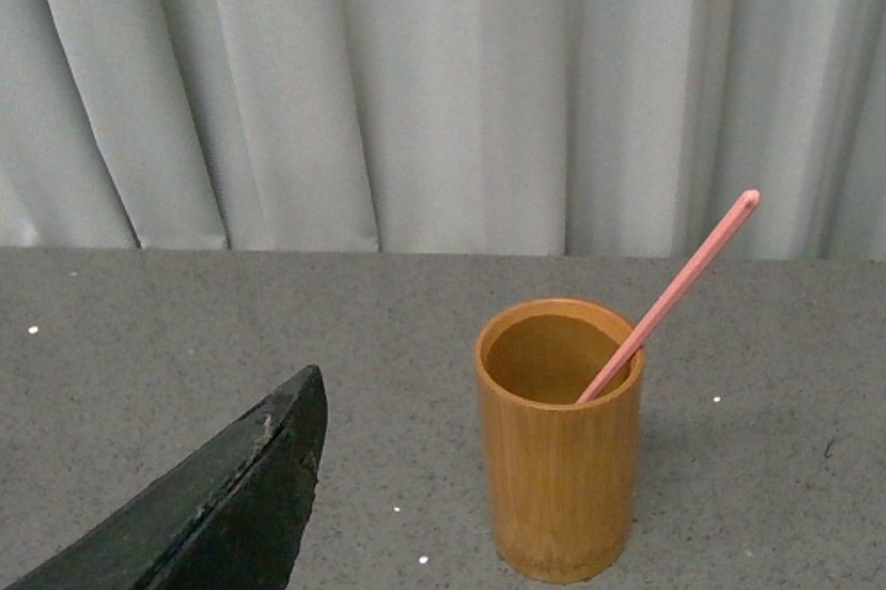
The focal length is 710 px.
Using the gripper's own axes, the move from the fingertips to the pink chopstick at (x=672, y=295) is 1.9 inches to the right, 4.7 inches down and 7.4 inches forward.
